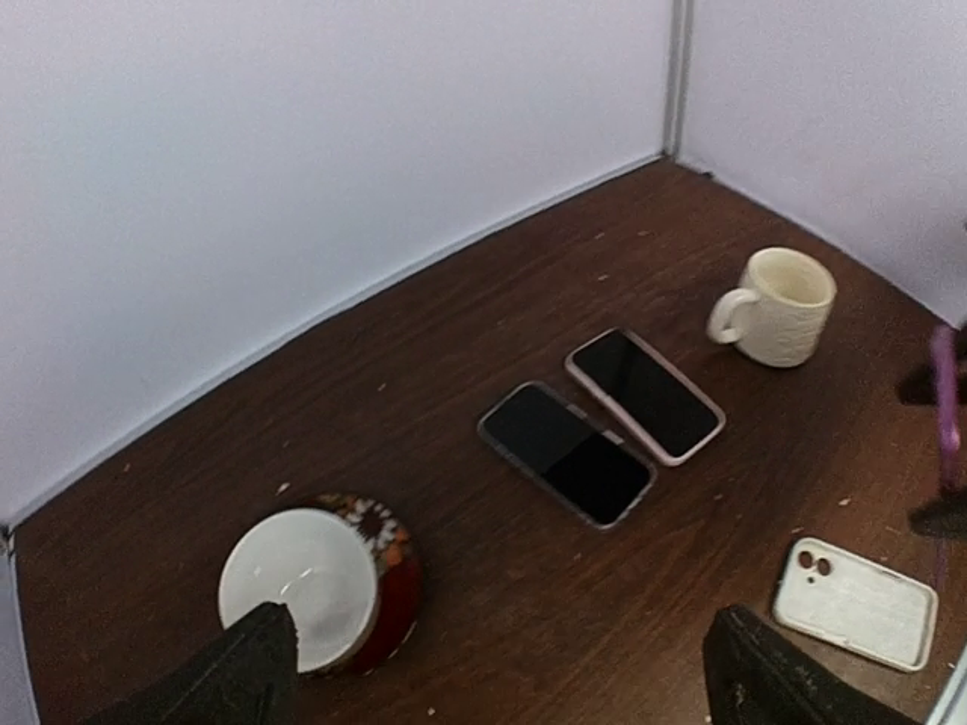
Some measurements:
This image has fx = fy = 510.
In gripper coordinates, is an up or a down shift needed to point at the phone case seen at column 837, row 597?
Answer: down
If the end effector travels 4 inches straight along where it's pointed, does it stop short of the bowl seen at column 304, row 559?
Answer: Yes
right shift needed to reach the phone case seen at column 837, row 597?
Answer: Yes
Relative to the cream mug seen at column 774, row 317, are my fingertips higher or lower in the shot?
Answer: Lower
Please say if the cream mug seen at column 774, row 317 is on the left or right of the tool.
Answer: right
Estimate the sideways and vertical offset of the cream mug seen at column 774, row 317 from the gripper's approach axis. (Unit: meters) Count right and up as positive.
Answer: [0.259, -0.039]
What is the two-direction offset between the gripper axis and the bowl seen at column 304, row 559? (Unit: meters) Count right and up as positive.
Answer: [-0.145, -0.176]
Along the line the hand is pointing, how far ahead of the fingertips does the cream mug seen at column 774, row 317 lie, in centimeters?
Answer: 35.7
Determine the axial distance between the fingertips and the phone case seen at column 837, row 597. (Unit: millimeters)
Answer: 157
